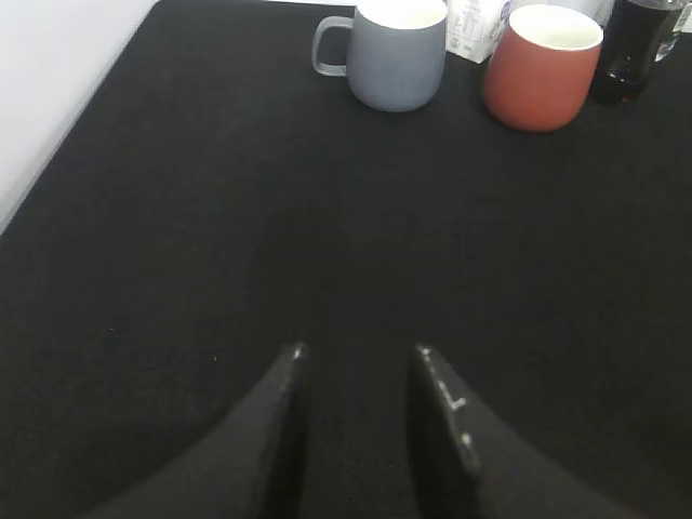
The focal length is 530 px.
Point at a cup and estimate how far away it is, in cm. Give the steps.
Location: (539, 75)
Edges: (496, 52), (589, 84)
Apparent size = sqrt((589 - 496)**2 + (84 - 52)**2) = 98 px
Actual size ~ 8.3 cm
Depth = focal length * actual size / apparent size = 530 * 8.3 / 98 = 44.9 cm
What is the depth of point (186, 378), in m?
0.30
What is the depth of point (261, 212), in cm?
39.2
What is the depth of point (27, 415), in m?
0.28
